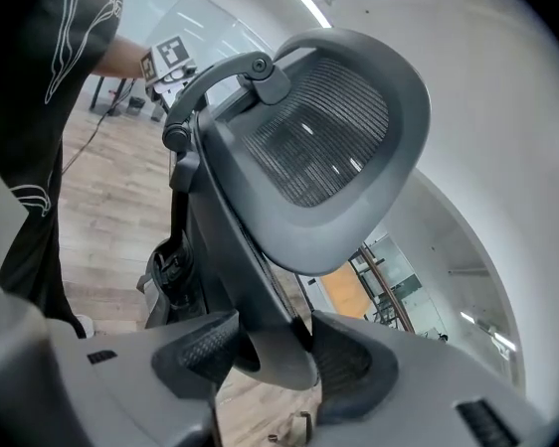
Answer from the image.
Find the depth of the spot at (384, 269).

6.08 m

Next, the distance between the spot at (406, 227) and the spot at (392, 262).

2.13 m

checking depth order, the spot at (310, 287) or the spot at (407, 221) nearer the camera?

The spot at (310, 287)

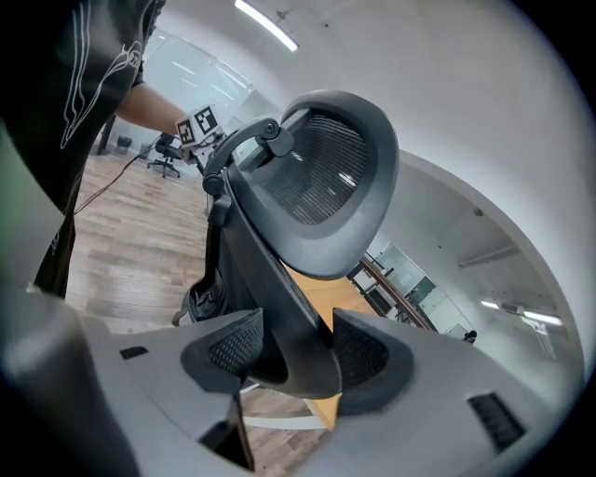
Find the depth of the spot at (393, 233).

5.43 m

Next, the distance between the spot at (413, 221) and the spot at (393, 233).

1.49 m

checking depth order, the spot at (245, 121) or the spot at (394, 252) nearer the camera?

The spot at (245, 121)

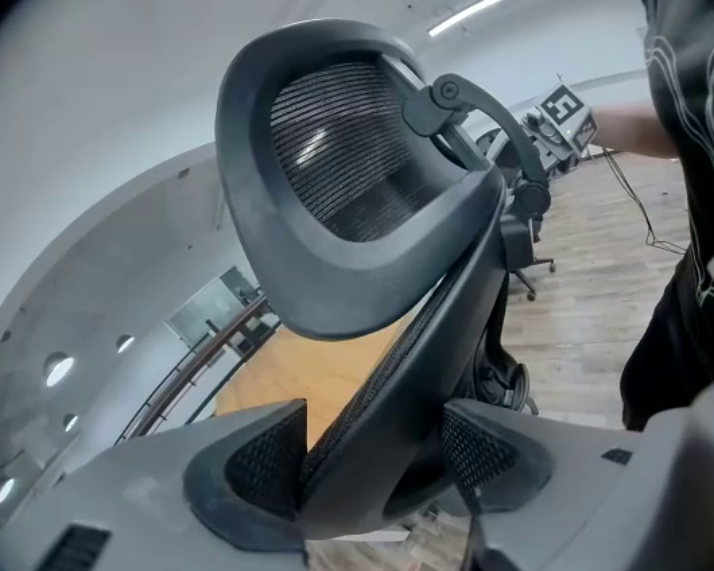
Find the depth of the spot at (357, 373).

0.53 m

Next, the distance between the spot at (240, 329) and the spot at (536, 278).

2.24 m

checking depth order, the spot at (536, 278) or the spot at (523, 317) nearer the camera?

The spot at (523, 317)

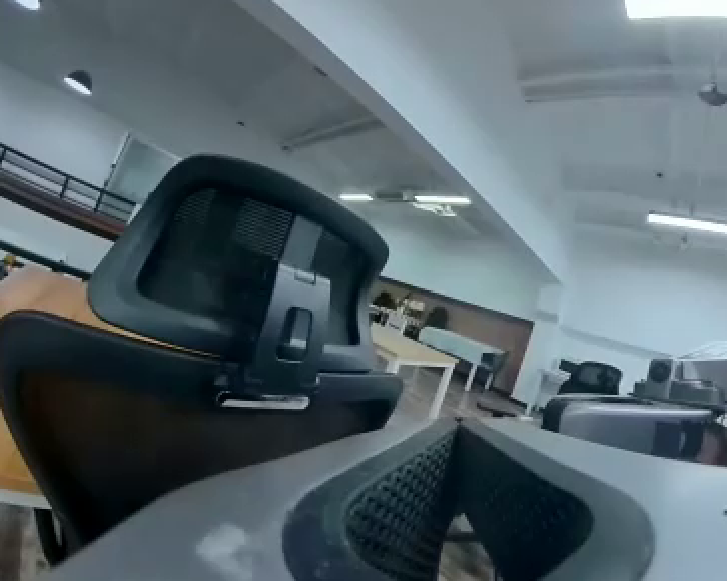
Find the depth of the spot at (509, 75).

2.20 m

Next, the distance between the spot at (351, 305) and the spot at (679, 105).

3.26 m

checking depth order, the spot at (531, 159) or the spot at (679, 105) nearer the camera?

The spot at (679, 105)

